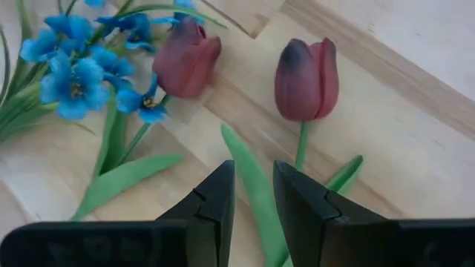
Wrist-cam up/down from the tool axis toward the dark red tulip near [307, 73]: up
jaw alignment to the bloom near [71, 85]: 10 centimeters left, then 3 centimeters up
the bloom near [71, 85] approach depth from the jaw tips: 3 centimeters
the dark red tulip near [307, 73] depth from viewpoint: 13 centimeters
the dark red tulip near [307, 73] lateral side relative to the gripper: right
